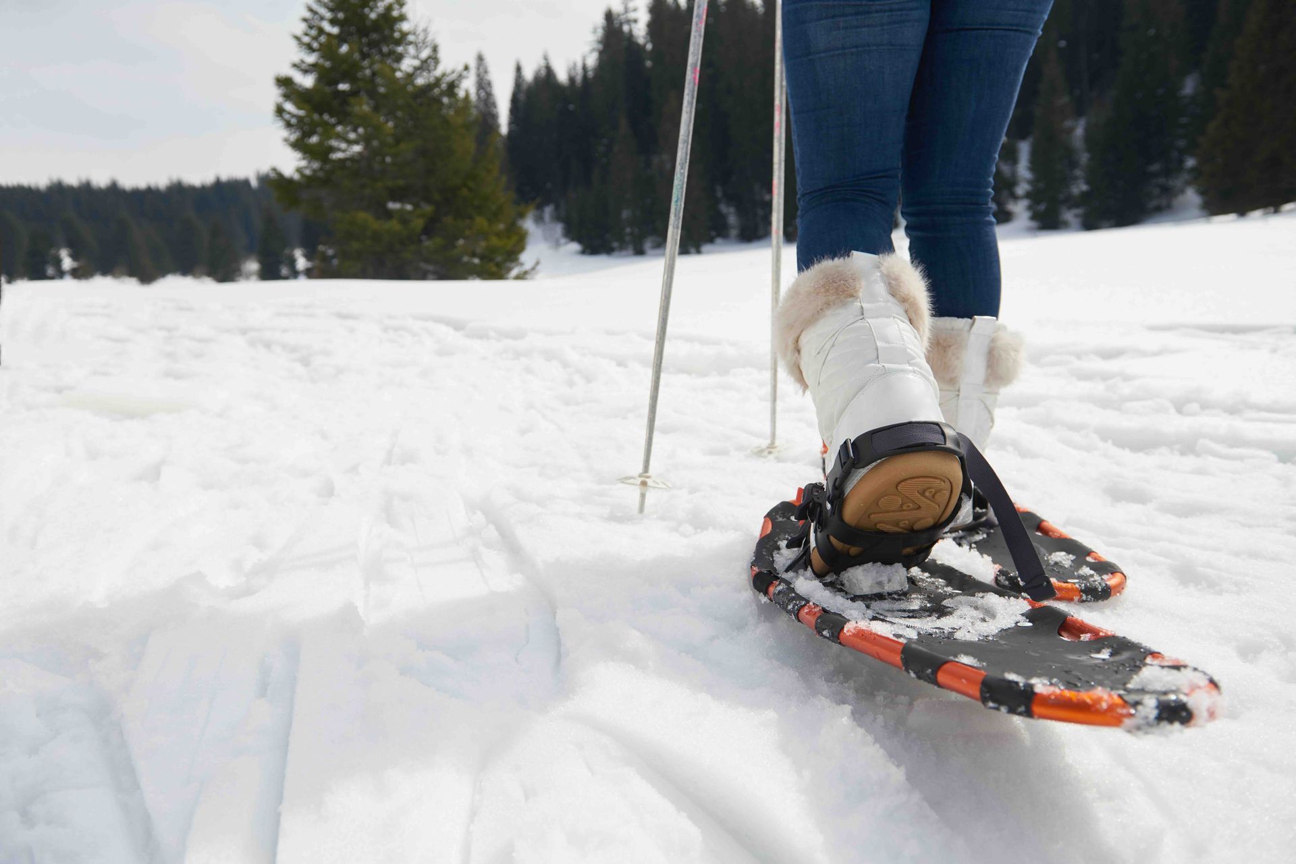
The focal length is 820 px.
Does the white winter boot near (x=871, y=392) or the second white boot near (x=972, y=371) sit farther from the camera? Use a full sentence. In terms of distance to the camera, between the white winter boot near (x=871, y=392) and the second white boot near (x=972, y=371) the larger belongs to the second white boot.
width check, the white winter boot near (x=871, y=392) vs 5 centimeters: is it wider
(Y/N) Y
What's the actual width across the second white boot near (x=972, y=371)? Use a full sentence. A grasp on the second white boot near (x=972, y=371) requires a jaw opening of about 10.0 centimeters.
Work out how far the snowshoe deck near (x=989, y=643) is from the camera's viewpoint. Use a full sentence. The snowshoe deck near (x=989, y=643) sits 67.2 centimeters from the camera.
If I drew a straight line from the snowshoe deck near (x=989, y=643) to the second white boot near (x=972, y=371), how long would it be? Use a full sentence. The distance separating the snowshoe deck near (x=989, y=643) and the second white boot near (x=972, y=371) is roughly 36.3 centimeters.
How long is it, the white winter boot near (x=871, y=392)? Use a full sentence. Judging from the image, the white winter boot near (x=871, y=392) is about 28.8 centimeters long.
